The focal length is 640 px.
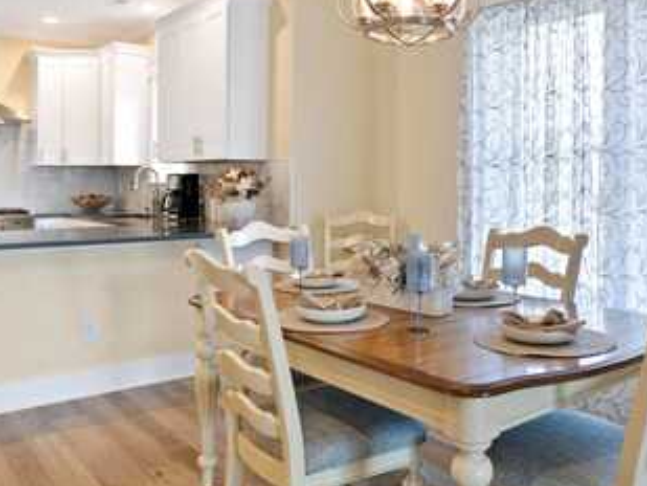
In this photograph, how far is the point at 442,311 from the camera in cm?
213

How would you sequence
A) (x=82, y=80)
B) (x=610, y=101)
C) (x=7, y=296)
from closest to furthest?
(x=610, y=101) < (x=7, y=296) < (x=82, y=80)

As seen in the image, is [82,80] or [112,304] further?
[82,80]

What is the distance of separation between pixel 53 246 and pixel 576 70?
2.87m

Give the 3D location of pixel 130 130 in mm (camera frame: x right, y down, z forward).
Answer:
(-1724, -1040, 5993)

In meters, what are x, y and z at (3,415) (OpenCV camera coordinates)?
(-1.62, 0.87, 3.59)

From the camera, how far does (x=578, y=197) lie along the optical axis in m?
3.03

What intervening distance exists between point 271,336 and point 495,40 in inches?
96.0

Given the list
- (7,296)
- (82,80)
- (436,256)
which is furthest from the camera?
(82,80)

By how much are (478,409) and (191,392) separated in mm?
2668

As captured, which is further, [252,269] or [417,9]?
[417,9]

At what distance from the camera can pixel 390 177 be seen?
4.33 m

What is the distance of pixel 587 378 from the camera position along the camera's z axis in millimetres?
1604

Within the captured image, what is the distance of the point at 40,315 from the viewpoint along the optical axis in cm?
373

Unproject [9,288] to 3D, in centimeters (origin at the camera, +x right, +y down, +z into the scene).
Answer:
(-164, 22, 364)

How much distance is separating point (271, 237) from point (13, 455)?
4.84 ft

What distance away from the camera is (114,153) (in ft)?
19.9

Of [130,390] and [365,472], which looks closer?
[365,472]

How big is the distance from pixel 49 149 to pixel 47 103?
0.44 metres

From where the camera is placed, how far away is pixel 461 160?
3648mm

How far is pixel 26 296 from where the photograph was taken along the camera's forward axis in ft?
12.1

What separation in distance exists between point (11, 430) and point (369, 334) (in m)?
2.28

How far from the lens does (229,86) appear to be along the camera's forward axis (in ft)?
13.8
